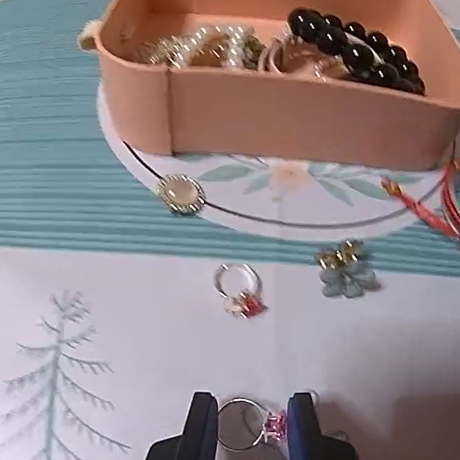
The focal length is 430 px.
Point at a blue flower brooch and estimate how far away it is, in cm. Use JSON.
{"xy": [346, 272], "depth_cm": 17.4}
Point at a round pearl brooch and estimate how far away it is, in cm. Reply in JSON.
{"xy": [180, 195], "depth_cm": 17.7}
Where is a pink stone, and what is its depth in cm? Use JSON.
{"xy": [254, 432], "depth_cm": 14.4}
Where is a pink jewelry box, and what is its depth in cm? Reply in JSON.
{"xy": [292, 124], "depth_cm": 17.5}
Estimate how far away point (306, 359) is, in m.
0.157
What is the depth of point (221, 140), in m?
0.184
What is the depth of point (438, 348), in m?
0.165
